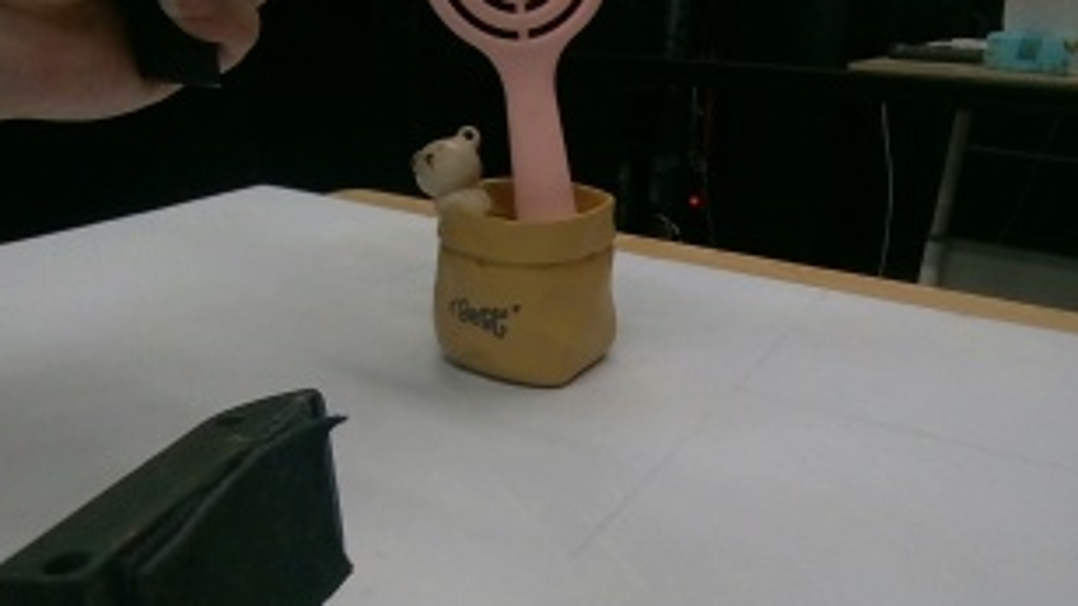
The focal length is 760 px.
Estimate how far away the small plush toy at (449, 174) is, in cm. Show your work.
Physical size ≈ 2.7 cm
Edge pixels: (444, 141), (454, 207)
Apparent size = √((454 - 444)² + (207 - 141)²) = 67 px
Distance = focal length × physical size / apparent size = 760 × 2.7 / 67 = 30.6 cm
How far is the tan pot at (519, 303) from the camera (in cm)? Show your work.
Physical size ≈ 7.7 cm
Edge pixels: (435, 281), (610, 281)
Apparent size = 610 - 435 = 175 px
Distance = focal length × physical size / apparent size = 760 × 7.7 / 175 = 33.4 cm
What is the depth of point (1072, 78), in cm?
106.0
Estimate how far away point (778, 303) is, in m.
0.440
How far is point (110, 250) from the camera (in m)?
0.499
